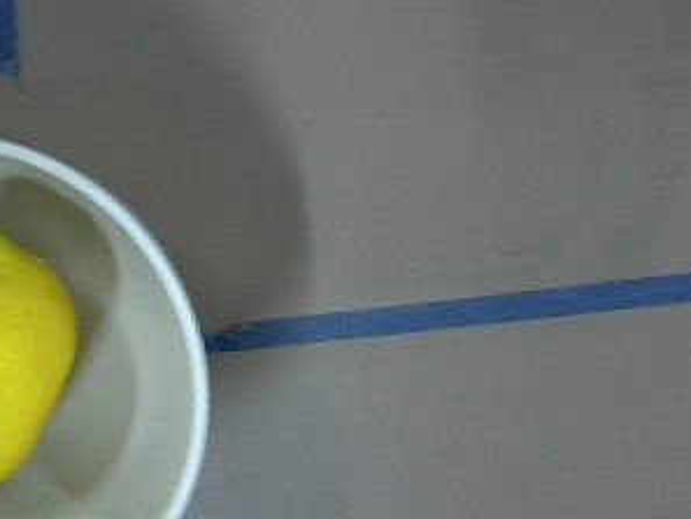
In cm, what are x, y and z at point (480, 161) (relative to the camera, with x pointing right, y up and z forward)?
(4.5, 3.3, 36.7)

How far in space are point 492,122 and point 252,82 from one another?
0.264ft

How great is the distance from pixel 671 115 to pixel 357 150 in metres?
0.103

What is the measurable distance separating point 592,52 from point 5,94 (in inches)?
7.69

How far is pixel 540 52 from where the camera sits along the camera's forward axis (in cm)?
36.0

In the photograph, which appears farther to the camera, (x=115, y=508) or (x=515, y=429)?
(x=515, y=429)

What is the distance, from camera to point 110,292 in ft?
1.219

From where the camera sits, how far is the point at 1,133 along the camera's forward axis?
1.169ft

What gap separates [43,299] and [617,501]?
0.209m

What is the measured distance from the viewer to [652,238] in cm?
37.5

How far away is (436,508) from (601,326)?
8.5 centimetres

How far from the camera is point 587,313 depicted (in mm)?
380

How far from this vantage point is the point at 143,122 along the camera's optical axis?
14.10 inches

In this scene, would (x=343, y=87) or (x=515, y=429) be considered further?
(x=515, y=429)

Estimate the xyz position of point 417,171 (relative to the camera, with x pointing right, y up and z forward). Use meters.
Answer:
(0.024, 0.030, 0.366)

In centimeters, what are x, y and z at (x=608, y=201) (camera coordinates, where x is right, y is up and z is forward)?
(8.7, 2.0, 37.2)

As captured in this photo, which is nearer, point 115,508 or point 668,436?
point 115,508

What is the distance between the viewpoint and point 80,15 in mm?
349

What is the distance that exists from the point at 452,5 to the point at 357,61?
0.036 m

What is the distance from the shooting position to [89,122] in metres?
0.357

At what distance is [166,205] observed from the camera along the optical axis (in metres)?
0.365
